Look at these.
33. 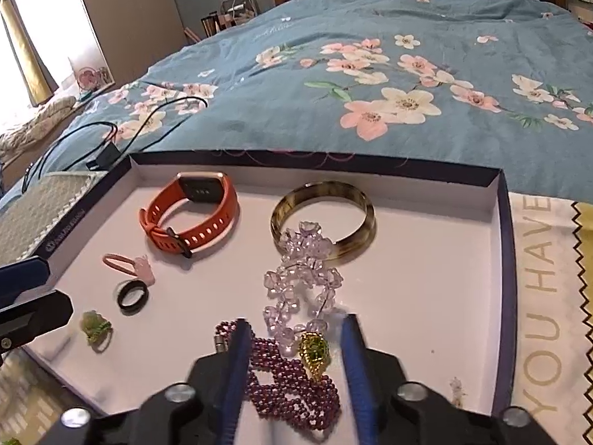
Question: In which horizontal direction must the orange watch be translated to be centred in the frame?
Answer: Right

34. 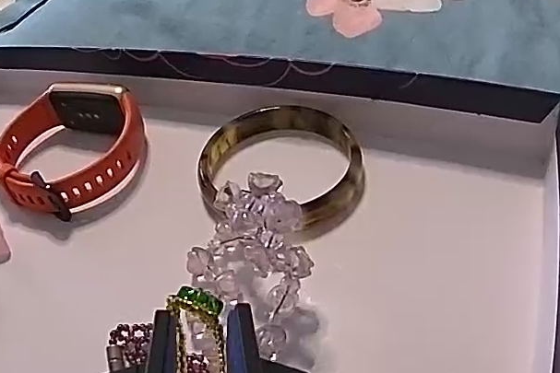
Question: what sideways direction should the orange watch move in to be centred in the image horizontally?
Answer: Right

